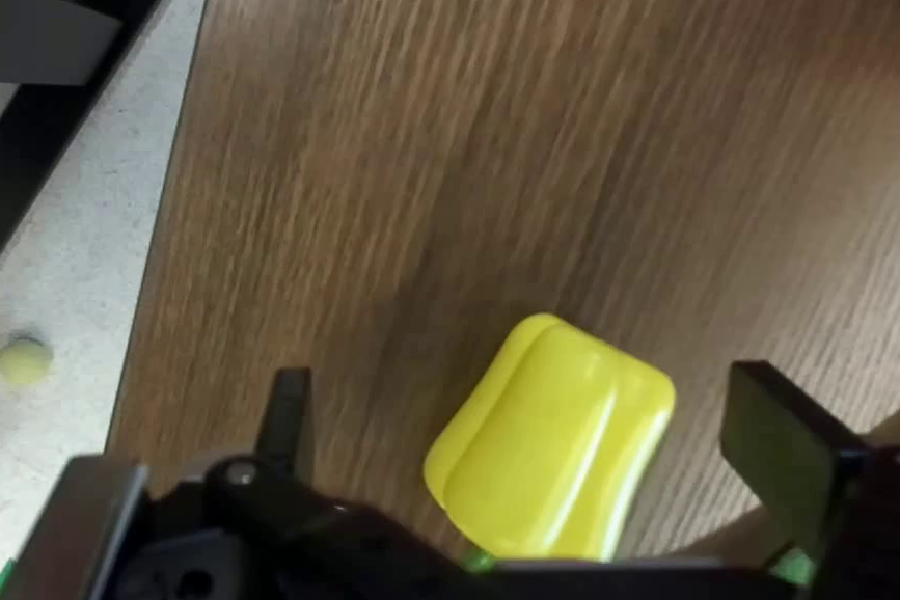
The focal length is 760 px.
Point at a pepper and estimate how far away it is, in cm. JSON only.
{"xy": [560, 442], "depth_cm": 18.9}
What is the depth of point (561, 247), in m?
0.211
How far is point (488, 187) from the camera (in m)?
0.206
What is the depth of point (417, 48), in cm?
19.5
